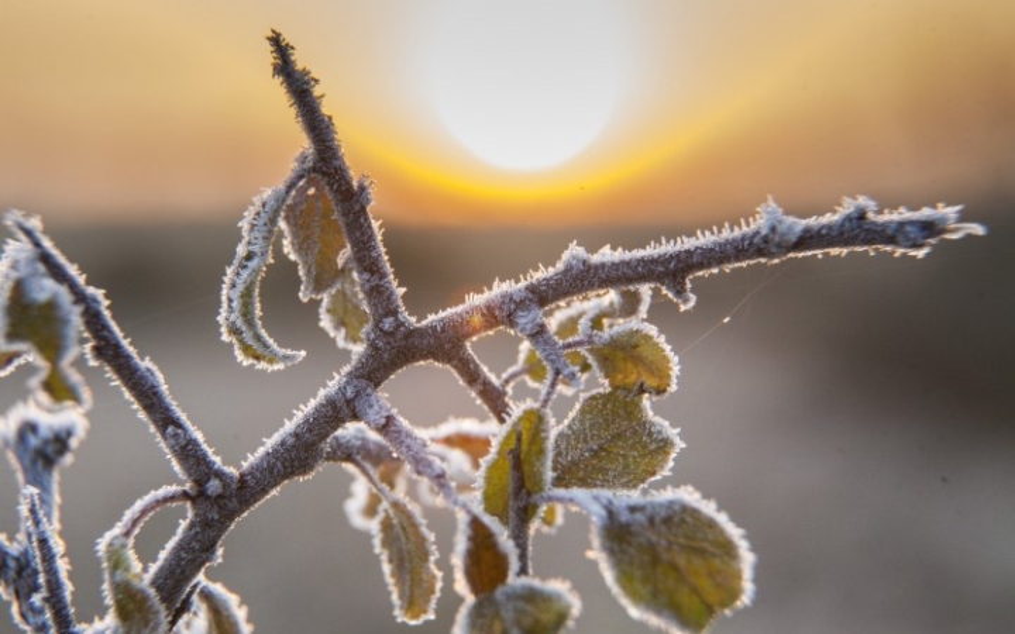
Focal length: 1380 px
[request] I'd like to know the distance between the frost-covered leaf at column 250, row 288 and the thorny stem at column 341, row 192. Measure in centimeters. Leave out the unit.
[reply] 1.7
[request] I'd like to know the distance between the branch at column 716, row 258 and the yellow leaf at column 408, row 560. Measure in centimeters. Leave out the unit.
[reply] 5.7
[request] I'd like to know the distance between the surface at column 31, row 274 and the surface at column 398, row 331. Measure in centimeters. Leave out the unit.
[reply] 4.3
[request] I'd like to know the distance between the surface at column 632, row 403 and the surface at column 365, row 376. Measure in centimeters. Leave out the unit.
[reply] 3.3
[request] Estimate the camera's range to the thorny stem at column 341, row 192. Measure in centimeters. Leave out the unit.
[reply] 16.8
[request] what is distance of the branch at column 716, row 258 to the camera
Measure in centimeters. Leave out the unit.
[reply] 16.2
